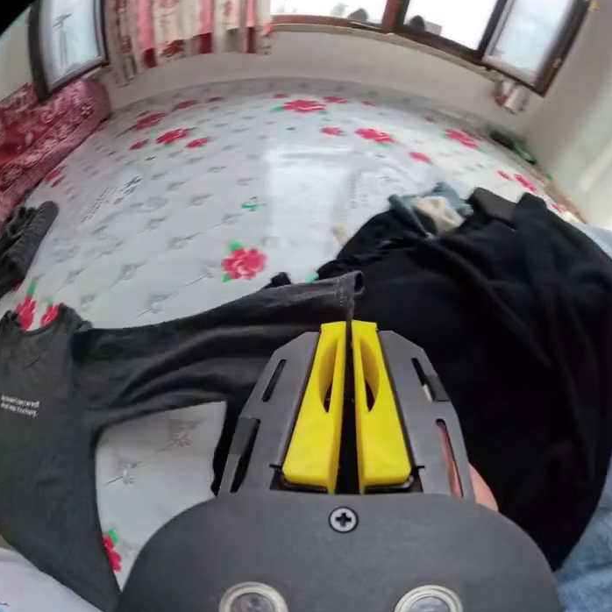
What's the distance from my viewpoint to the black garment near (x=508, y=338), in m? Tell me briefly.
Close to 0.225 m.

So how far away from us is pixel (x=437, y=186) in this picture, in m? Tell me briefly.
It's about 0.670 m away.

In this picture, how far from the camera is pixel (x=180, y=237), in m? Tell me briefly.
Roughly 0.578 m from the viewpoint.

